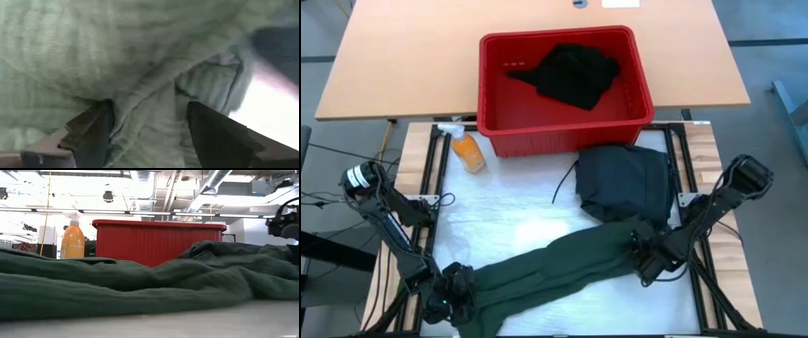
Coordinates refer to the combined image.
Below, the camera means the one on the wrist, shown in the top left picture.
<question>Please report the distance between the lens and the bunched ridge at column 137, row 93.
1: 106 millimeters 2: 181 millimeters</question>
<answer>1: 106 millimeters</answer>
<question>What side-to-side motion aligns the claw with the bunched ridge at column 137, row 93?</question>
<answer>left by 5 millimeters</answer>
<question>Up or down, and how much, to bring the fingers in line with the bunched ridge at column 137, row 93 in the wrist camera picture?</question>
<answer>up by 9 millimeters</answer>
